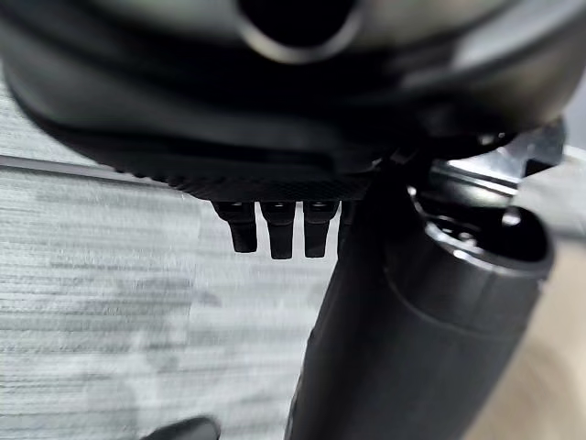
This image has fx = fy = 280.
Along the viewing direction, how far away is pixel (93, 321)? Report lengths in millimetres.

512 millimetres

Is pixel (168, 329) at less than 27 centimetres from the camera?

no

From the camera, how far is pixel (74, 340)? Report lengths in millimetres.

499 millimetres

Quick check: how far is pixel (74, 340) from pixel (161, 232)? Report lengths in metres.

0.241 metres

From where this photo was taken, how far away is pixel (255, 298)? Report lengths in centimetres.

60.4 centimetres

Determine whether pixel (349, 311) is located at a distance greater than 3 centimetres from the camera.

yes

